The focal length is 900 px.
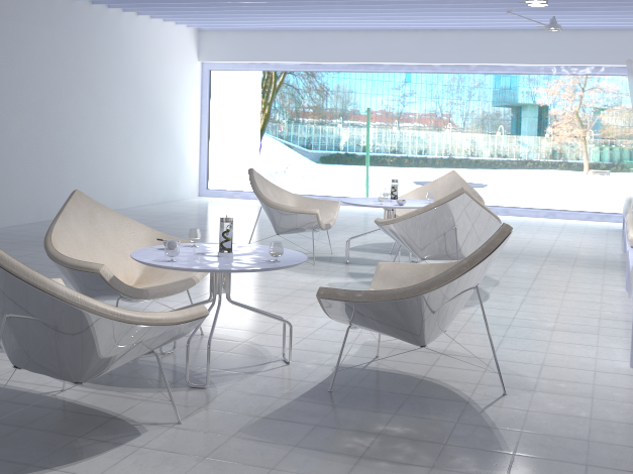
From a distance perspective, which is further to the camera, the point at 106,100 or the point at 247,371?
the point at 106,100

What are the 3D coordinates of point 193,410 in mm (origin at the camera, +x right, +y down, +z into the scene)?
(-494, 695, 3637)

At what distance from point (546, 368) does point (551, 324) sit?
3.42 ft

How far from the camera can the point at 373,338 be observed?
4944 millimetres

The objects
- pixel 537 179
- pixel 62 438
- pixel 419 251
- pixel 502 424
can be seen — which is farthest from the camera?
pixel 537 179

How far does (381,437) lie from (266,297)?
265cm

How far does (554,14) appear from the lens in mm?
9984

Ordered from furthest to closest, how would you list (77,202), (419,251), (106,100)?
(106,100)
(419,251)
(77,202)

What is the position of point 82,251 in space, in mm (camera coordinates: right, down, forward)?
(-1242, 76, 4754)

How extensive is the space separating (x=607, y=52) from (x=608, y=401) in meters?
8.22

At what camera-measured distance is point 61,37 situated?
9747mm

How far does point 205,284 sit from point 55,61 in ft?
14.9

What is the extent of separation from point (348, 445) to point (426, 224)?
123 inches

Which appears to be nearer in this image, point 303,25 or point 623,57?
point 623,57

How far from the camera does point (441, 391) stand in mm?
4010

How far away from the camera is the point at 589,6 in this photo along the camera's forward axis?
30.2 ft

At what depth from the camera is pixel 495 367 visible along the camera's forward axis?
4.44m

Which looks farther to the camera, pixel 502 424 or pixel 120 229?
pixel 120 229

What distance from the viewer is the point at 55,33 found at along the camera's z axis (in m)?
9.63

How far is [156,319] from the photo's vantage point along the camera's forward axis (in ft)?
10.3

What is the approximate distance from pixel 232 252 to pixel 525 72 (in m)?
8.43

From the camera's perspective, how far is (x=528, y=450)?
333 cm

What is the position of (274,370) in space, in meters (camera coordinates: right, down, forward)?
(-0.20, 0.63, 4.25)
